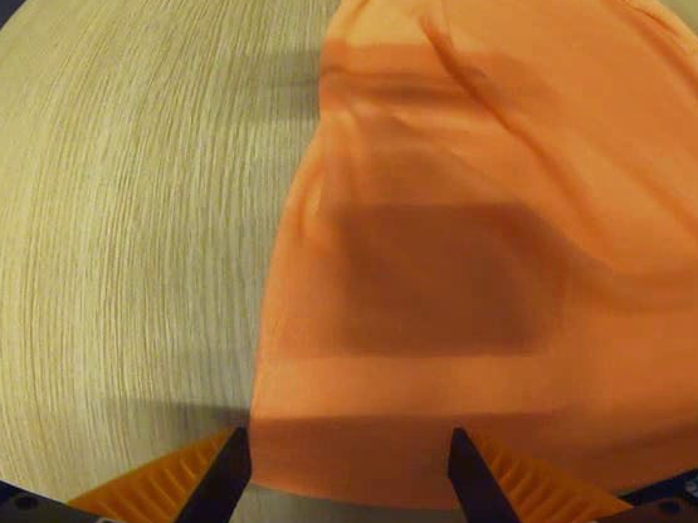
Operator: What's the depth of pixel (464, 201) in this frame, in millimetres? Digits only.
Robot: 162
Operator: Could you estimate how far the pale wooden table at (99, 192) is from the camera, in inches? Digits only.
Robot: 6.6
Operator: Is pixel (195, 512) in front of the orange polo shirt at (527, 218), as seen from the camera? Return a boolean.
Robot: True
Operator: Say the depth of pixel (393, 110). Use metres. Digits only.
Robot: 0.172
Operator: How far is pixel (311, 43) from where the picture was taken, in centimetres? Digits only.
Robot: 18.5
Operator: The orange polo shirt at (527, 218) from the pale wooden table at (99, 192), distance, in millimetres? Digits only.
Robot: 200
